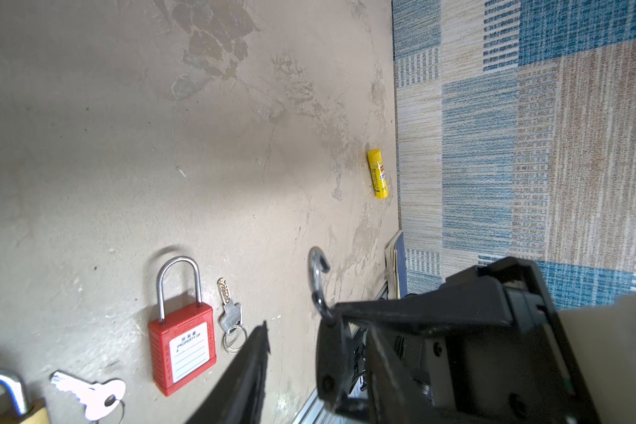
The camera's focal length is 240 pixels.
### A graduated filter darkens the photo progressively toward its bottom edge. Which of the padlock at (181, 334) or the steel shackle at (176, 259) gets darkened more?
the padlock

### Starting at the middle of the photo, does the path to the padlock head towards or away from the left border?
towards

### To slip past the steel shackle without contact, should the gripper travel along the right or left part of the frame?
right

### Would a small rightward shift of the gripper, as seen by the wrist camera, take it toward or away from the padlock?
away from

